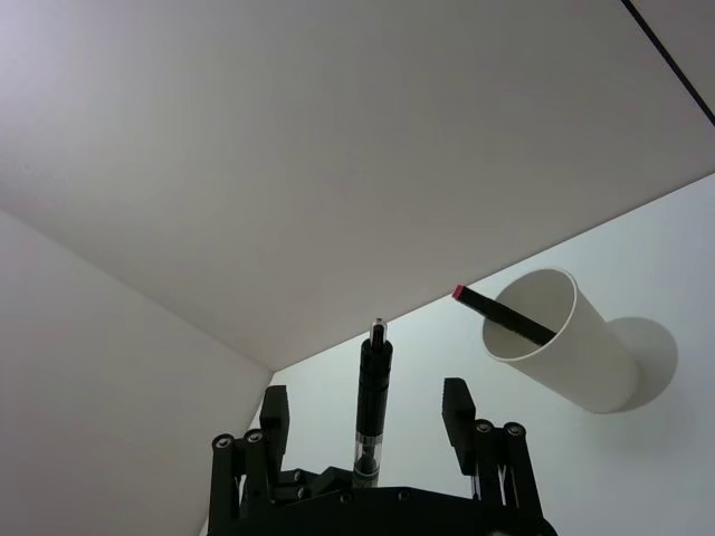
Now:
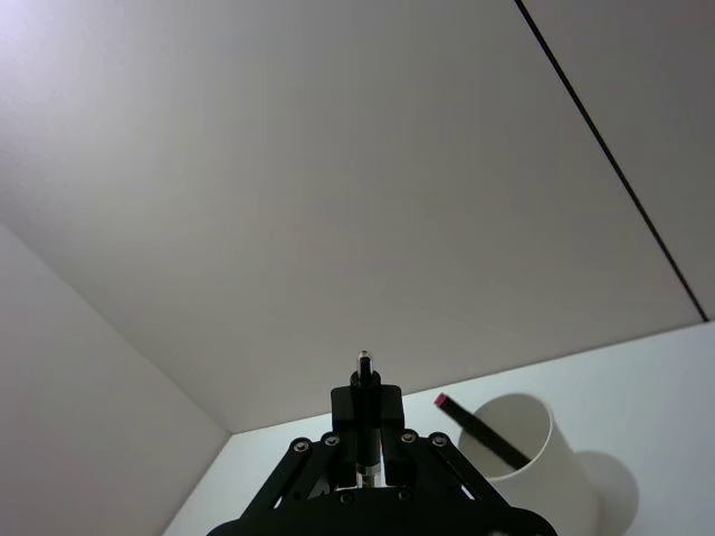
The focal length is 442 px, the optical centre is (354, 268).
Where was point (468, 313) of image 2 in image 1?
[481, 203]
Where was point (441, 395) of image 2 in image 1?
[459, 287]
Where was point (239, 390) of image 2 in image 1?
[272, 326]
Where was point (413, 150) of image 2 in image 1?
[389, 29]
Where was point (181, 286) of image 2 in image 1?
[190, 234]
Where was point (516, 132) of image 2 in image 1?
out of view
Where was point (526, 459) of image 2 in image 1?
[555, 335]
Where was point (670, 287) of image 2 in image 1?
[701, 128]
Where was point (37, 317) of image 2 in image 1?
[65, 291]
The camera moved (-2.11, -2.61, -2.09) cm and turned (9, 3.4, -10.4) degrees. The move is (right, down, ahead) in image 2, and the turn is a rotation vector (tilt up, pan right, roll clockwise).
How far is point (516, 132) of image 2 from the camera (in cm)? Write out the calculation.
Same point in image 1: out of view, so can't triangulate
Estimated depth ≈ 41.7 cm
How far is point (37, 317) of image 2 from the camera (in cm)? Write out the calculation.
Same point in image 1: (65, 291)
Lens distortion: small
Corrected for the turn = (65, 291) rotated by (-9, -3.4, 10.4) degrees = (17, 305)
Parallax in x = 17 - 37 = -20 px
Pixels from centre = 17 - 354 = -337 px
Depth = (focal length * move right - pixels from centre * move ahead) / parallax = (442 * (-2.11) - (-337) * (-2.09)) / (-20) = (-932.62 - 704.33) / (-20) = -1636.95 / (-20) = 81.8 cm
